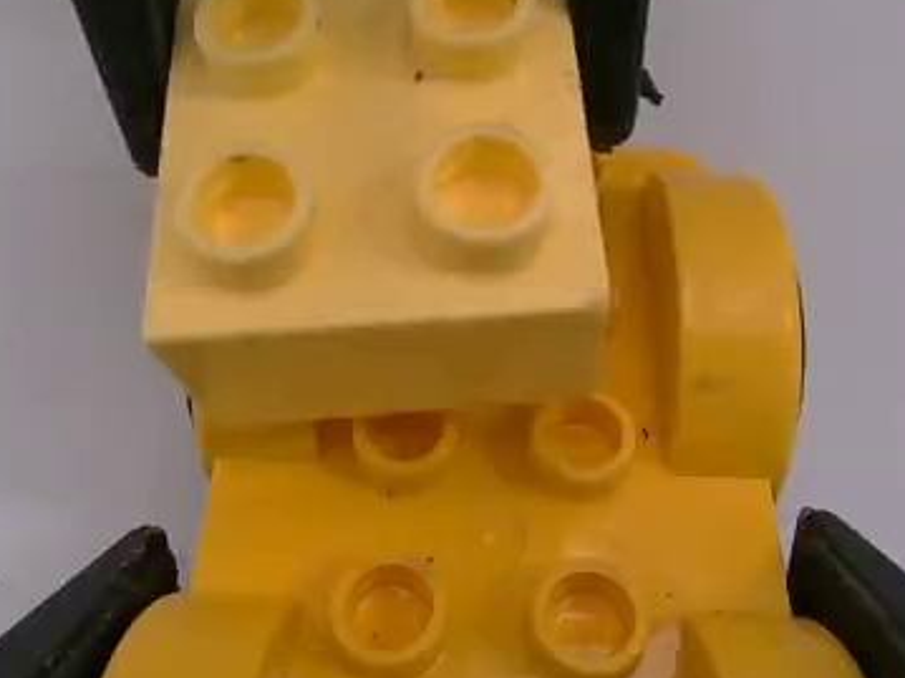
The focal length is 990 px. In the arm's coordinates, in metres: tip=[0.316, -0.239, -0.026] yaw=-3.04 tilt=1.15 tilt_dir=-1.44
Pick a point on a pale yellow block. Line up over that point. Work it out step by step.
Pale yellow block: pixel (374, 132)
Where the gripper would land: (480, 573)
Gap right in the picture: about -0.004 m
Gap up in the picture: about 0.021 m
Picture right, in the arm's axes = (cos(yaw), sin(yaw)) = (cos(-3.04), sin(-3.04)) = (-0.995, -0.101)
Picture up, in the arm's axes = (-sin(yaw), cos(yaw)) = (0.101, -0.995)
Move = gap right * picture right + gap up * picture up = -0.004 * (-0.995, -0.101) + 0.021 * (0.101, -0.995) = (0.006, -0.020) m
Goal = tip + move = (0.316, -0.239) + (0.006, -0.020) = (0.322, -0.259) m
Distance to move = sqrt(0.006^2 + (-0.020)^2) = 0.021 m
Already lined up (within 0.02 m)? 0.021 >= 0.02, so no
